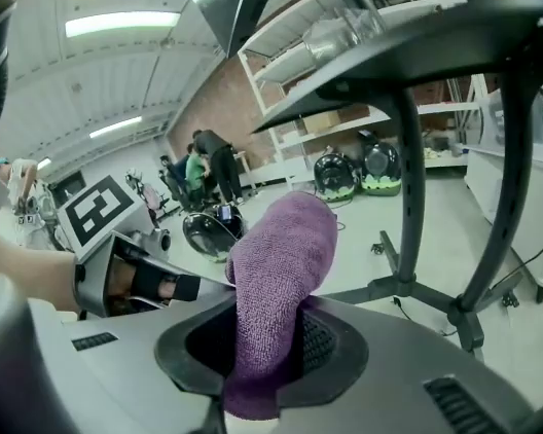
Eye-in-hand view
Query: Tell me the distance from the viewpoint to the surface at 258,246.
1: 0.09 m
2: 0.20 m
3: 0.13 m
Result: 1
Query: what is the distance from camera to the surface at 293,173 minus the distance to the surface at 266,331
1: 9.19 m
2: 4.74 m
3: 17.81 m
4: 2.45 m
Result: 4
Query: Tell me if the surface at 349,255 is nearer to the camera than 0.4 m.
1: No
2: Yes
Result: 1
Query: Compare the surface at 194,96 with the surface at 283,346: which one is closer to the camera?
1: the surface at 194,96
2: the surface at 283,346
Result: 2
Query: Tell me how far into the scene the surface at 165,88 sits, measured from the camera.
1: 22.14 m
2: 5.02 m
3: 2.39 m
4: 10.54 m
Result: 3
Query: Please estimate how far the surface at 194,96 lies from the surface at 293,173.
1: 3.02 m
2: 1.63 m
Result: 1
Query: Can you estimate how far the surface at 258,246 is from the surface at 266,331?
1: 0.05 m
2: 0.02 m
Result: 1
